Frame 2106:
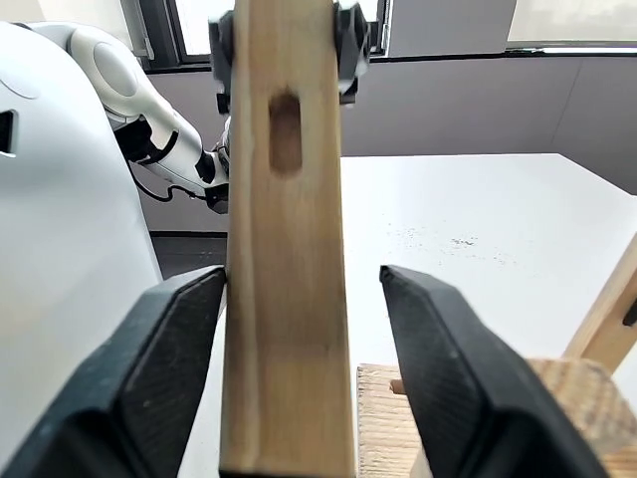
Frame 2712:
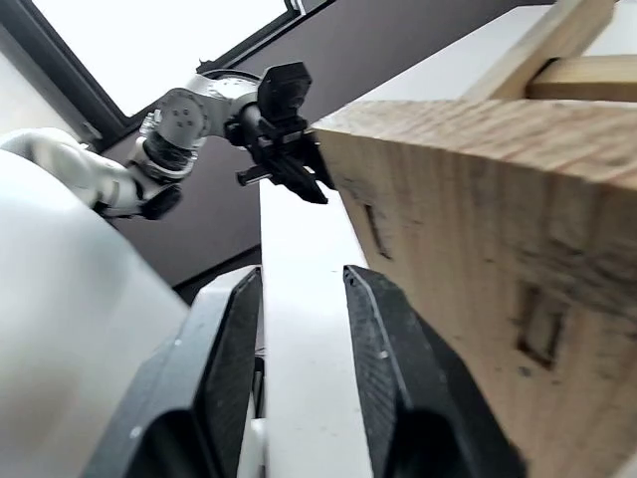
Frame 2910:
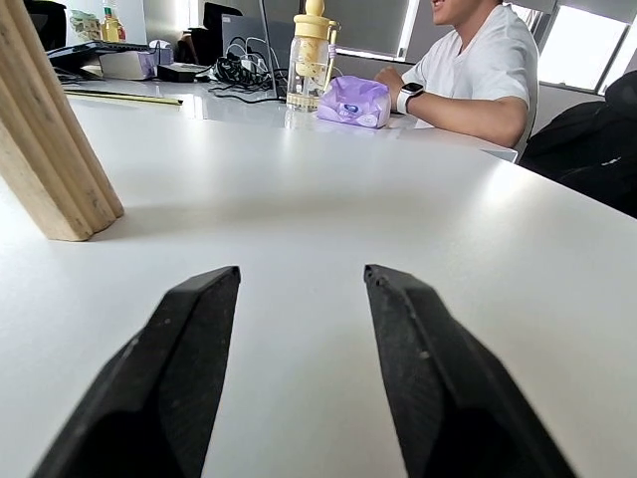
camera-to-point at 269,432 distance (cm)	10.1
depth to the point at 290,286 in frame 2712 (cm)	44.2
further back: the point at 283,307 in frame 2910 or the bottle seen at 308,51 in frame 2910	bottle seen at 308,51 in frame 2910
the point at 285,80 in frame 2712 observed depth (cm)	27.2
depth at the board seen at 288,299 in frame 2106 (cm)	9.3
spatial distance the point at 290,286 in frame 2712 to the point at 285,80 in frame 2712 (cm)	26.4
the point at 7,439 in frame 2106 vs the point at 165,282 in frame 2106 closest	point at 165,282 in frame 2106
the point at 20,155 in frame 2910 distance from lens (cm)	15.2
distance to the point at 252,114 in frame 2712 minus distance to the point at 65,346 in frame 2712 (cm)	12.2
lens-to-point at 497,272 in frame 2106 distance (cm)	44.5
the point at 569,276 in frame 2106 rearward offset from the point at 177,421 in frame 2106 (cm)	36.0
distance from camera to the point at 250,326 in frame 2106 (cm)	9.2
